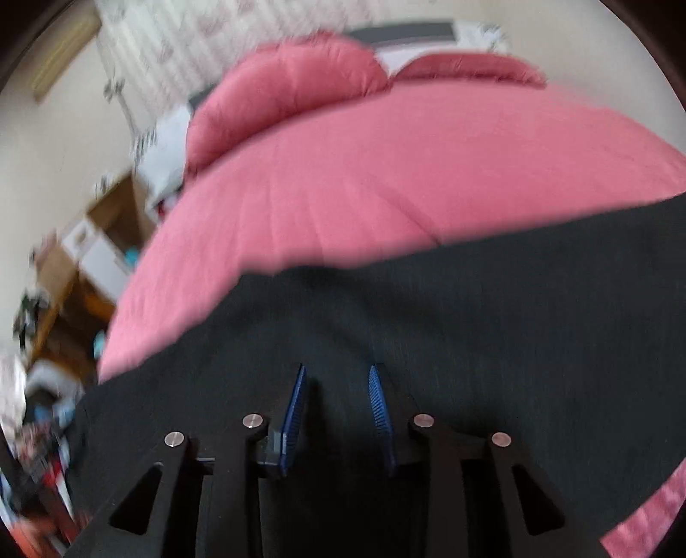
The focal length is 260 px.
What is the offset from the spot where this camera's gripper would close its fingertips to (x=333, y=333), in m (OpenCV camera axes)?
(-0.005, -0.013, 0.039)

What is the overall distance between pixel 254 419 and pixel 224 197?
532mm

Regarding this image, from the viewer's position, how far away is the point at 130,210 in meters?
1.55

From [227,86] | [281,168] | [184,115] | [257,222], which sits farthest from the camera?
[184,115]

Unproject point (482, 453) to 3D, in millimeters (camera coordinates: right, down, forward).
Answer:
(47, 52, 66)

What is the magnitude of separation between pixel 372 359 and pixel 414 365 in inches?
0.96

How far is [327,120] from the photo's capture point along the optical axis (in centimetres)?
63.7

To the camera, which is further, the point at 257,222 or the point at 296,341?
the point at 257,222

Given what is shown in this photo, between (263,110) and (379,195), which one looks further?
(263,110)

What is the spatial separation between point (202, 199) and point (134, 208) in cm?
176.5

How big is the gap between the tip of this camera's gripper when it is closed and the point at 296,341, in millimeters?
55

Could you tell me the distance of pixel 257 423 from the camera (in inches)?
3.23

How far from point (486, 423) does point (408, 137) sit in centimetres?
44.0

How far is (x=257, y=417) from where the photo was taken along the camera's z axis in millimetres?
85

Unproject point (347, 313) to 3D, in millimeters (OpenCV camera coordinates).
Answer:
(5, 11, 176)

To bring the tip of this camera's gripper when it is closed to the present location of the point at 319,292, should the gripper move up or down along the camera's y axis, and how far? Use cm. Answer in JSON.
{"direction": "up", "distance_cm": 4.0}

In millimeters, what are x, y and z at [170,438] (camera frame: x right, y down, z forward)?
(-59, 50, 68)

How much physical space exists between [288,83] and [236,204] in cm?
70.0

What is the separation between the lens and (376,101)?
666mm

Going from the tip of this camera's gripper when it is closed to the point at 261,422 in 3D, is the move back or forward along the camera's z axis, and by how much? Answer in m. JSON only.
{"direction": "back", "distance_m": 0.046}

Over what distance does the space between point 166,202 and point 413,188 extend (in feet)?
5.98

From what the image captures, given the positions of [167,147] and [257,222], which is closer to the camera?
[257,222]

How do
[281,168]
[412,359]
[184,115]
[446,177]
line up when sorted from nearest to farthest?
[412,359] < [446,177] < [281,168] < [184,115]

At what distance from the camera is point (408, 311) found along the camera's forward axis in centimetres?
16.2

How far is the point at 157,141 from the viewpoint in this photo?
4.094ft

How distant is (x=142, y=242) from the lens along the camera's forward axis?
1786 millimetres

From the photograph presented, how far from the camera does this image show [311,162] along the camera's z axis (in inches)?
17.09
